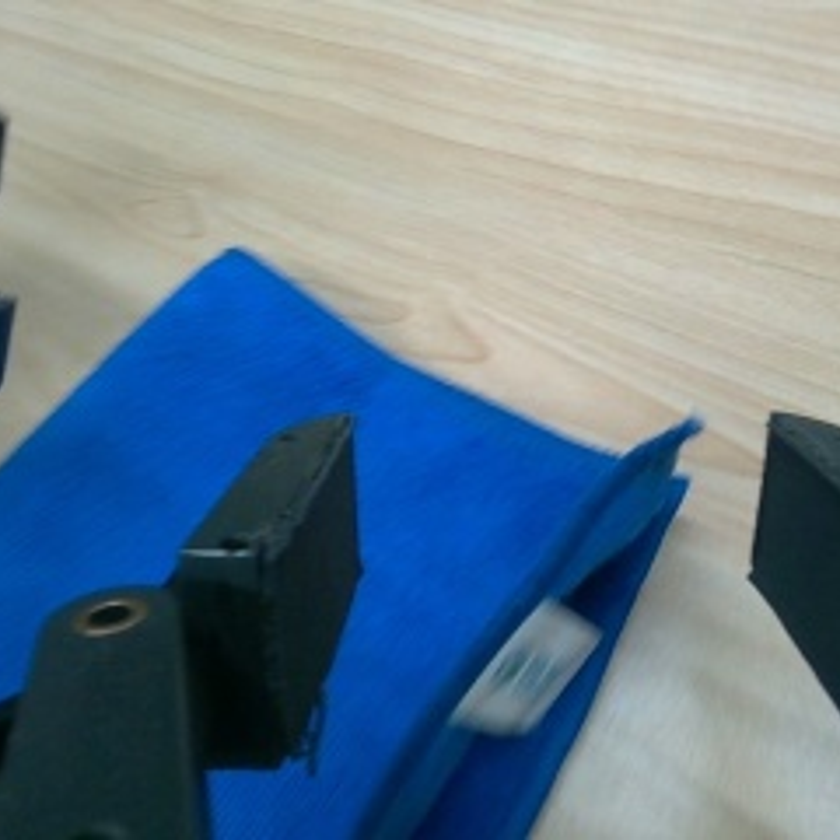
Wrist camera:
| object length the small white tag | 1.0 inches |
| larger camera distance the small white tag or the blue terry cloth | the blue terry cloth |
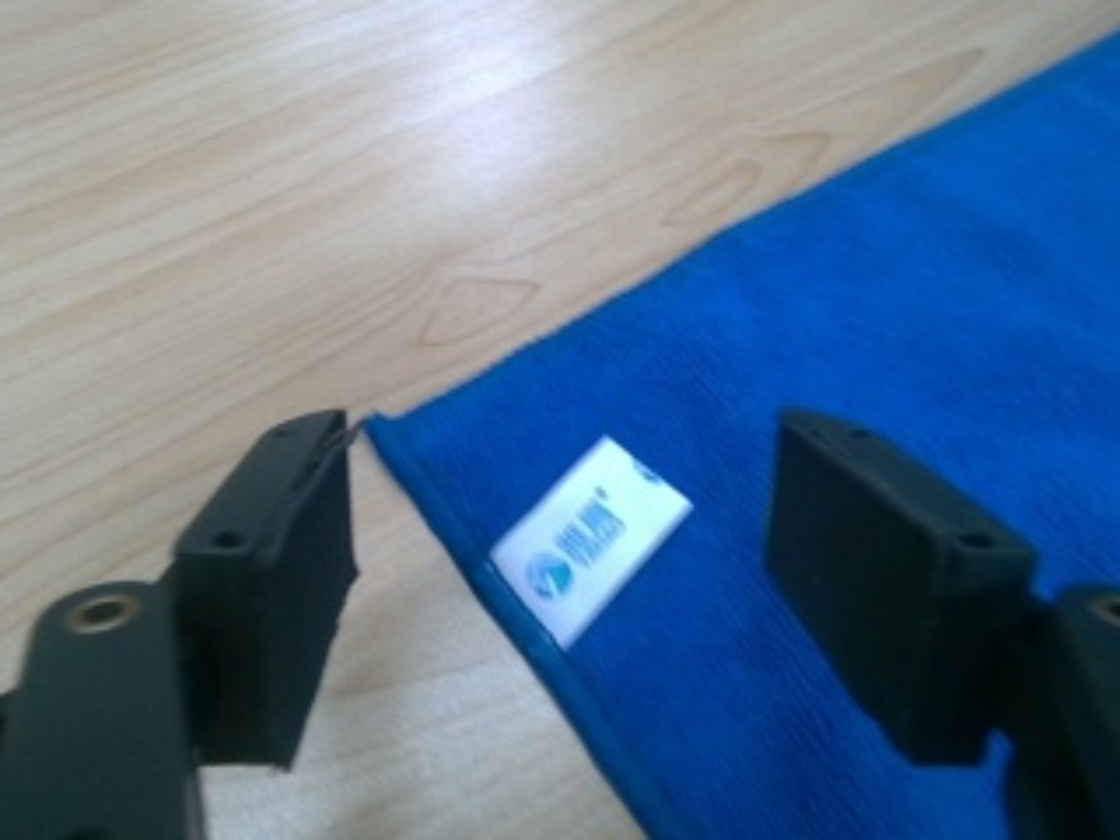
| larger camera distance the blue terry cloth or the white tag | the blue terry cloth |
